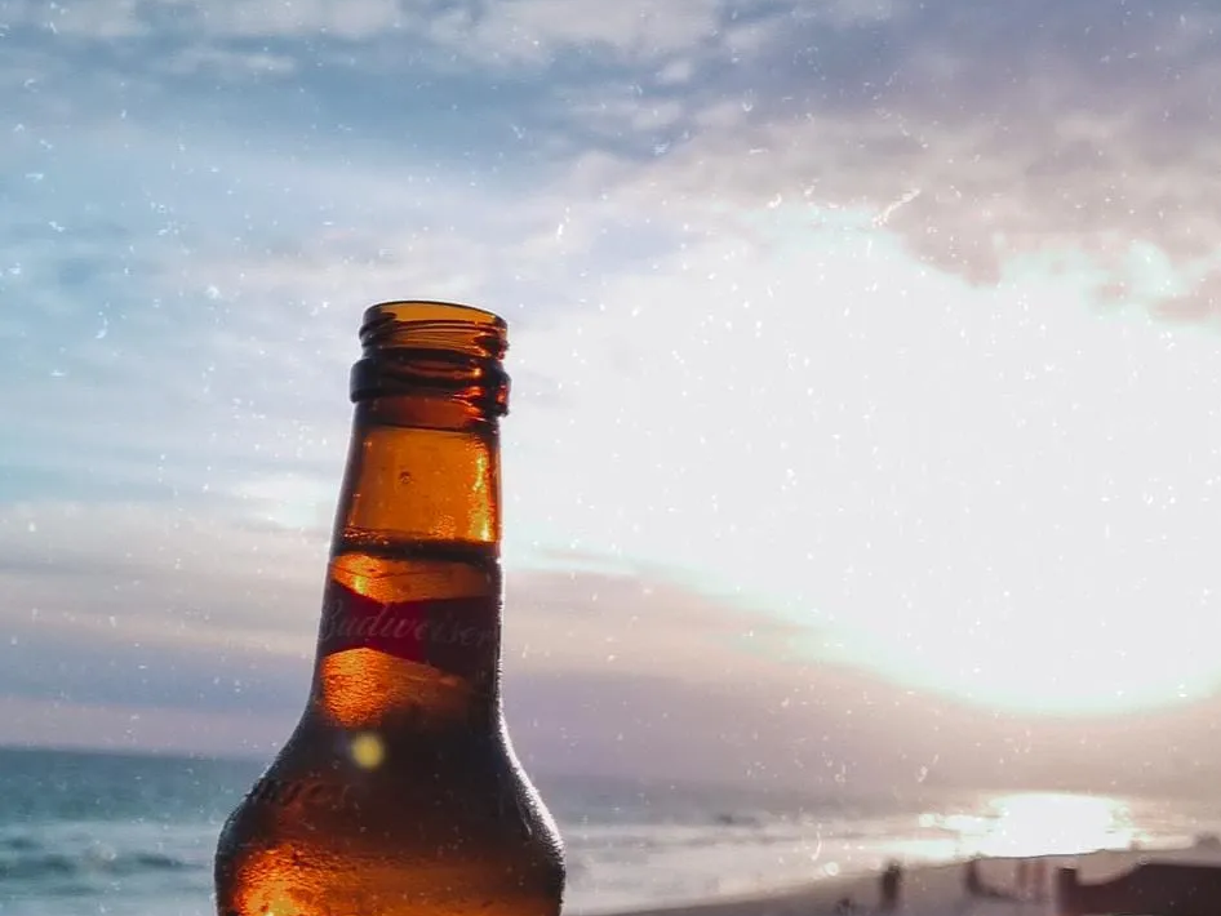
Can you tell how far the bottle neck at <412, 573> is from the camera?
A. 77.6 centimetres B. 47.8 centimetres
B. 47.8 centimetres

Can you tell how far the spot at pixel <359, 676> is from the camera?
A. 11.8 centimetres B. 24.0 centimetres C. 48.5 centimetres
C. 48.5 centimetres

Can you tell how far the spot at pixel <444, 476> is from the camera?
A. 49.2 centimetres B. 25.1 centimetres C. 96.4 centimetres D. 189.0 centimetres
A. 49.2 centimetres

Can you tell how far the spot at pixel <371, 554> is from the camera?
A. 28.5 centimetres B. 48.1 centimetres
B. 48.1 centimetres

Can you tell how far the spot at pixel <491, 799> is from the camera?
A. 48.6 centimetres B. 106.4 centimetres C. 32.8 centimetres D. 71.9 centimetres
A. 48.6 centimetres

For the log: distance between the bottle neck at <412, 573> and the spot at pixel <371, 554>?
0.9 centimetres.

